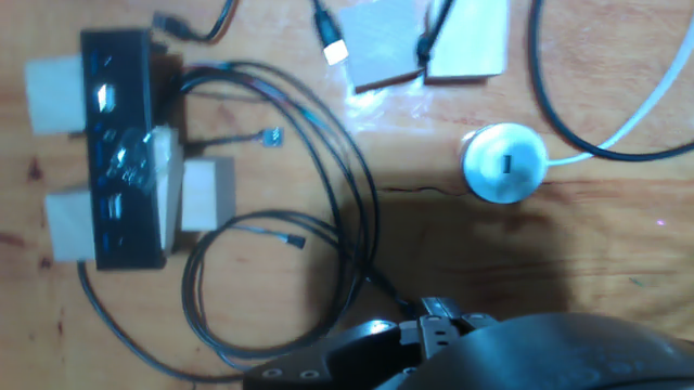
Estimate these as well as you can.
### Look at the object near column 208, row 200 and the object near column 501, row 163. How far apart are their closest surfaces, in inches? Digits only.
6.8

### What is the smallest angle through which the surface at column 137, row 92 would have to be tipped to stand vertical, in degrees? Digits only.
86

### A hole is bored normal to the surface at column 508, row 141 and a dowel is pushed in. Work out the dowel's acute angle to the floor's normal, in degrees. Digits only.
5

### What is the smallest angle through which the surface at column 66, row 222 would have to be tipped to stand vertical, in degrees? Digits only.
87

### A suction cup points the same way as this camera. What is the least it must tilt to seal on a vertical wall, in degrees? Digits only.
80

